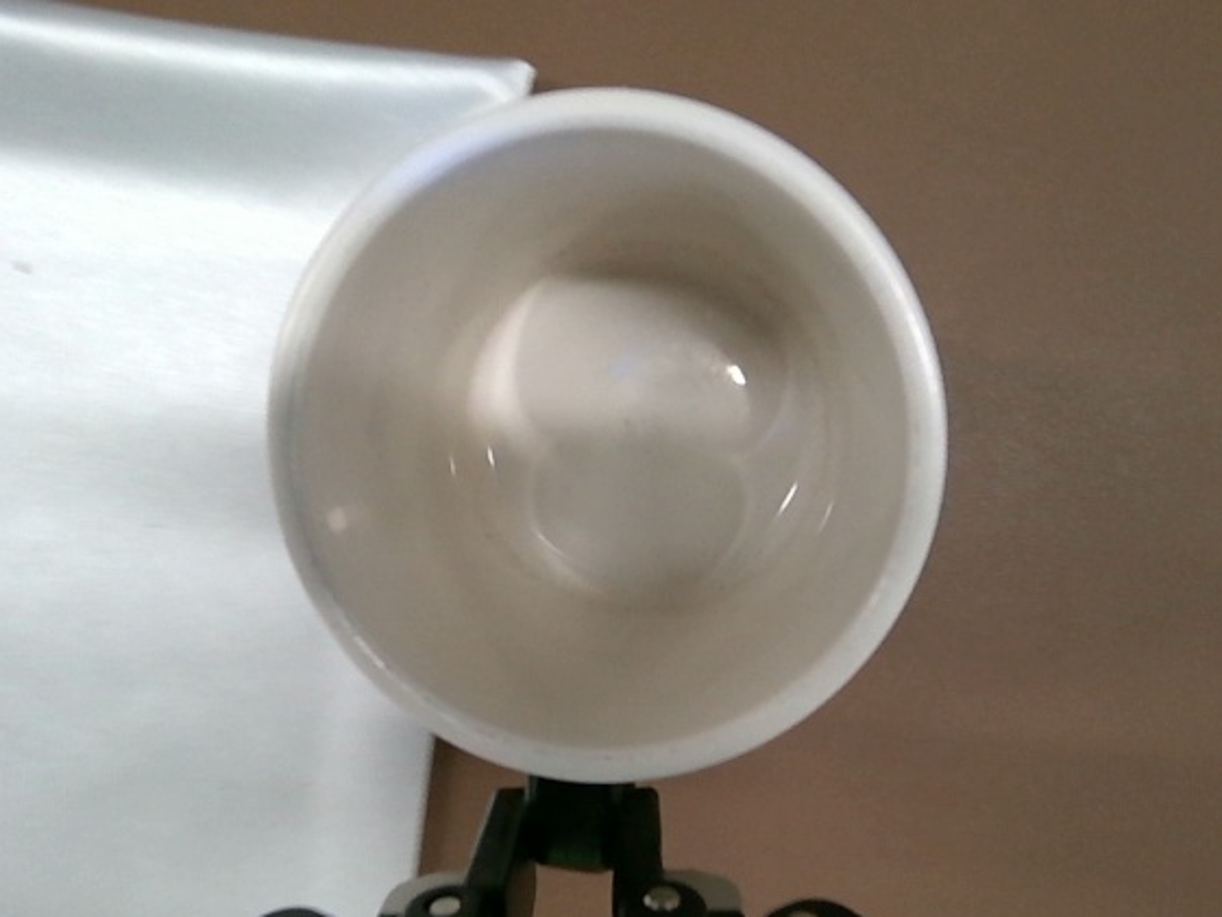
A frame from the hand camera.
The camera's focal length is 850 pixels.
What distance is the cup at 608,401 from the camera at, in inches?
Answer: 7.2 inches.
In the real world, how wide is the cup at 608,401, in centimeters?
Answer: 9.6 centimeters.
